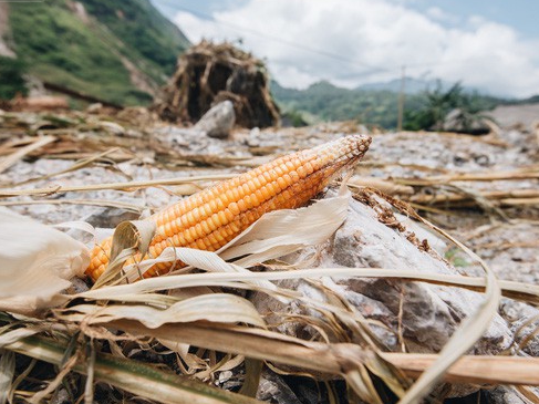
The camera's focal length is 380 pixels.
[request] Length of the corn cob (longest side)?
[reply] around 0.185 m
